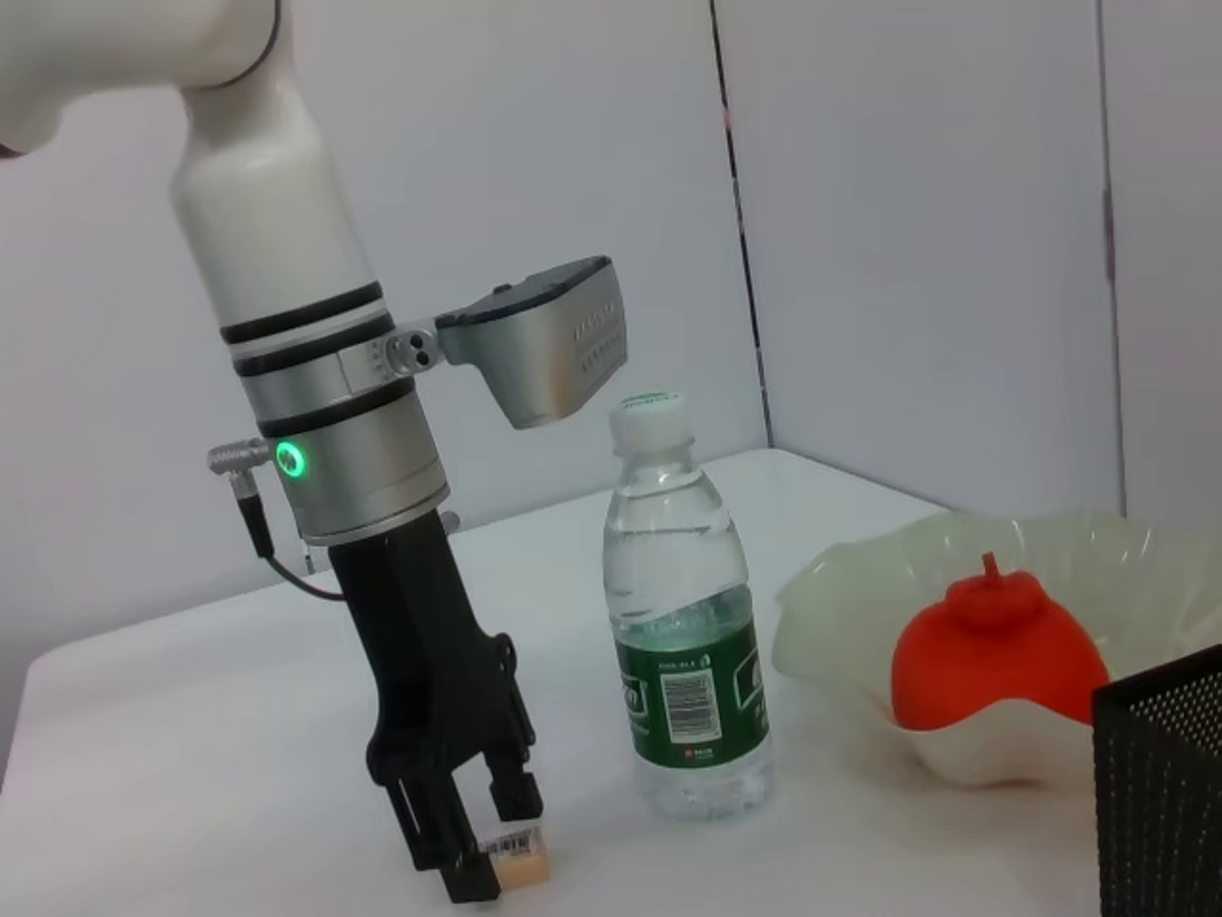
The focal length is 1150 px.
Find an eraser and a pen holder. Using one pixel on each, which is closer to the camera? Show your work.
Eraser: at (518, 856), depth ≈ 46.6 cm
Pen holder: at (1163, 805), depth ≈ 30.9 cm
Comparison: 30.9 < 46.6
Closer to the camera: pen holder
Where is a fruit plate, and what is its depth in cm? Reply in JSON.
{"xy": [860, 595], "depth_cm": 58.4}
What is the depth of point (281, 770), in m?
0.60
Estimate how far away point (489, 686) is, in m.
0.45
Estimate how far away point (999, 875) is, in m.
0.43
